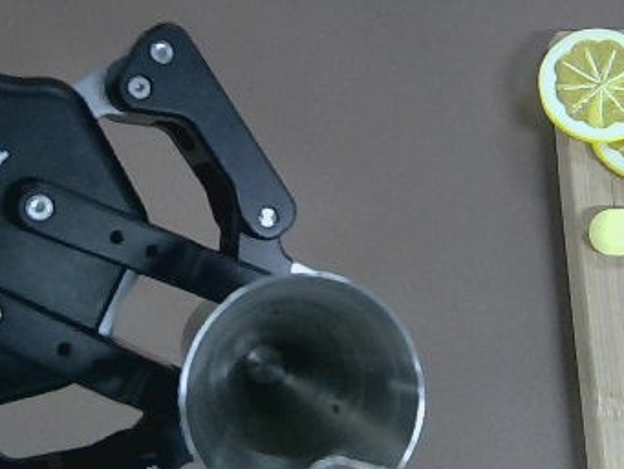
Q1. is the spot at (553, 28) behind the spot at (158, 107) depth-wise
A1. Yes.

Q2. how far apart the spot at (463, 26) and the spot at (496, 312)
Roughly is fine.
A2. Approximately 150 millimetres.

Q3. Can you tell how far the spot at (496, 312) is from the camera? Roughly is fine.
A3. Approximately 421 millimetres.

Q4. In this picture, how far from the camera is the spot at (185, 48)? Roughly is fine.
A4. Approximately 176 millimetres.

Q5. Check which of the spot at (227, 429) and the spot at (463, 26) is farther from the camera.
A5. The spot at (463, 26).

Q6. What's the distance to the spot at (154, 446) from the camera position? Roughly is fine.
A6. Approximately 179 millimetres.

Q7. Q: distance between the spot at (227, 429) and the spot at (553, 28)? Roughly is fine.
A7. Approximately 343 millimetres.

